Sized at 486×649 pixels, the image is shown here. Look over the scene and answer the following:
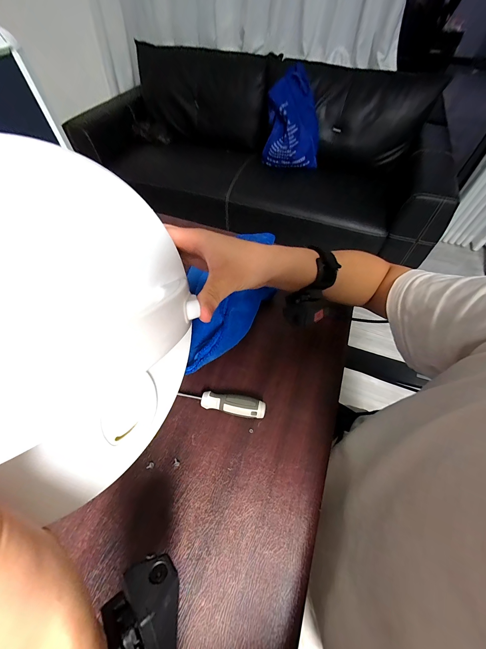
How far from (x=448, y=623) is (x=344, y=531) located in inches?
6.67

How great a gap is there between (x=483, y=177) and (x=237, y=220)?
144.2cm

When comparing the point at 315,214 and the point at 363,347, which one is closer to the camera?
the point at 363,347

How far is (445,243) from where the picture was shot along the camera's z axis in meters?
1.75

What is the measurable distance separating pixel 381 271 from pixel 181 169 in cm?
184.6

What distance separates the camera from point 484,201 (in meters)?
1.54

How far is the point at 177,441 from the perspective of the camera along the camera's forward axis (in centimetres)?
33.9

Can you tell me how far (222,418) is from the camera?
1.162 feet

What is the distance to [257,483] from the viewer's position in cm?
31.4

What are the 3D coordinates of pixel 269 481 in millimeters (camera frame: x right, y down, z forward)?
(33, 196, 315)

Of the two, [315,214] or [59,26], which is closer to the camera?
[315,214]

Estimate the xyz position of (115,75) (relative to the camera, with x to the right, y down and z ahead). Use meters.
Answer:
(-0.817, -1.592, 1.618)

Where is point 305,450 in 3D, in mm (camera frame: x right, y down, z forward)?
(83, 167, 335)

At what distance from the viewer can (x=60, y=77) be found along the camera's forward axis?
1.55m

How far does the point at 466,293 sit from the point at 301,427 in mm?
246

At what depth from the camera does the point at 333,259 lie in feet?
0.98

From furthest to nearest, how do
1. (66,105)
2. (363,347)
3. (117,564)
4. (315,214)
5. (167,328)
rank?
(66,105)
(315,214)
(363,347)
(117,564)
(167,328)

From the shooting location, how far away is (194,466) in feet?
1.06

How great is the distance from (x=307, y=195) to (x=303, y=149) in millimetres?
351

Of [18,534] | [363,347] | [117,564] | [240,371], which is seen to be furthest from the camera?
[363,347]

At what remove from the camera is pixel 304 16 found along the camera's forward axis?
1.17 meters

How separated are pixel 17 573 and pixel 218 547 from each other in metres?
0.25
